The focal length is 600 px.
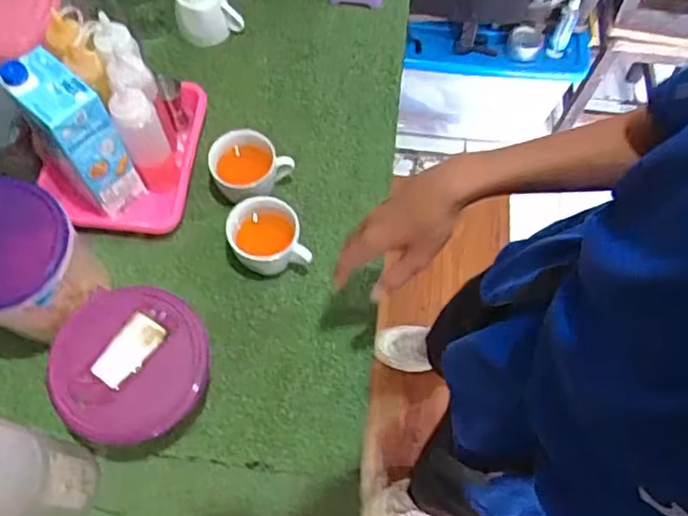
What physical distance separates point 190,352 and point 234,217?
16.8 centimetres

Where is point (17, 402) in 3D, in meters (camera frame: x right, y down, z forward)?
(-0.358, 0.158, 0.660)

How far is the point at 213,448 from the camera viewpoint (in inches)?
25.70

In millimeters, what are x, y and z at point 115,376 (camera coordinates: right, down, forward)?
(-219, 114, 577)

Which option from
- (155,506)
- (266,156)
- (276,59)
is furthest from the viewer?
(276,59)

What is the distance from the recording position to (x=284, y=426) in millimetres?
663

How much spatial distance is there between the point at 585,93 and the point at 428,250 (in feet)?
5.203

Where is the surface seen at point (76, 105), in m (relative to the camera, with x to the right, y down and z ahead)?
(-0.262, -0.149, 0.588)

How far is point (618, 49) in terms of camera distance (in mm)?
1647

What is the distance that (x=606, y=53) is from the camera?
5.492 feet

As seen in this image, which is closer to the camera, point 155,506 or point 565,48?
point 155,506

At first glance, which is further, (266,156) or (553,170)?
(266,156)

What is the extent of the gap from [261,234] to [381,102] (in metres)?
0.263

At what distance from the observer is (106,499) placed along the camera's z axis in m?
0.635

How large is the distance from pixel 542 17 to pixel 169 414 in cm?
148.5

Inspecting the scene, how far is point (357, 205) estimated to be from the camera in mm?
786

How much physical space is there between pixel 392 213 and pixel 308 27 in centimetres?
51.0

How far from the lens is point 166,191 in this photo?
765mm

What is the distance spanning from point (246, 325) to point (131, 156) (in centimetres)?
23.5

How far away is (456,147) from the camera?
78.65 inches

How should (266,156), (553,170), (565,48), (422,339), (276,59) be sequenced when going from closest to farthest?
(553,170) → (266,156) → (276,59) → (422,339) → (565,48)

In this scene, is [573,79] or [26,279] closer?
[26,279]

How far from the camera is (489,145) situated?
1.990 meters
